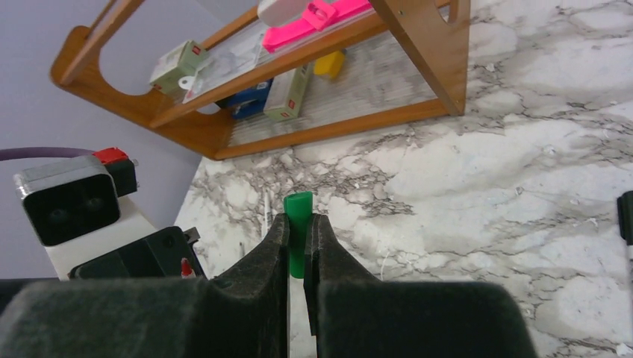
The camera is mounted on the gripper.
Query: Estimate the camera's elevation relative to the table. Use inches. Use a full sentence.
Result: The camera is 12.7 inches above the table.
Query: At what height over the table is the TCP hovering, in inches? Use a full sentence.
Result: The fingertips are 8.6 inches off the table.
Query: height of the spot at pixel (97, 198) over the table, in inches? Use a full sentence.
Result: The spot at pixel (97, 198) is 10.7 inches above the table.
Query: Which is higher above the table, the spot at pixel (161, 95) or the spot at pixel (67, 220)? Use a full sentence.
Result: The one that's higher is the spot at pixel (67, 220).
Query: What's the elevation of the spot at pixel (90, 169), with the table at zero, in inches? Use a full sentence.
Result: The spot at pixel (90, 169) is 11.1 inches above the table.
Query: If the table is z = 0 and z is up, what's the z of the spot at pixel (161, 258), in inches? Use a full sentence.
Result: The spot at pixel (161, 258) is 9.2 inches above the table.
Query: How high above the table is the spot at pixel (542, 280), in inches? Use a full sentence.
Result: Measured up from the table, the spot at pixel (542, 280) is at 0.0 inches.
